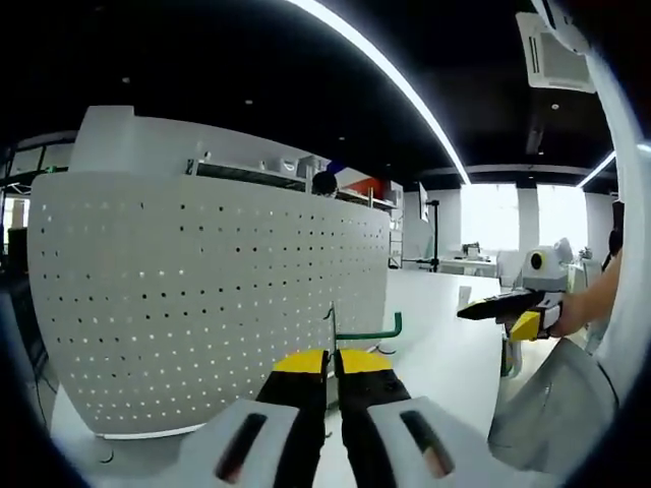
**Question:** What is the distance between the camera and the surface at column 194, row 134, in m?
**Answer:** Around 2.061 metres.

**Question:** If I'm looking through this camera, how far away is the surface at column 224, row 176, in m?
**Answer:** Around 2.326 metres.

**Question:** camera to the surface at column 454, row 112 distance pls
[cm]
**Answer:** Around 231.2 centimetres.

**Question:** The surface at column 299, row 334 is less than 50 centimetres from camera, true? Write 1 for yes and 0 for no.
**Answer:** 1

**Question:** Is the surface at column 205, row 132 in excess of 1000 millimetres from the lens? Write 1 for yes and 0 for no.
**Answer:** 1

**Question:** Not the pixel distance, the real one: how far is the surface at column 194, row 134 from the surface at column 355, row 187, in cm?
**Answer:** Around 330.0 centimetres.

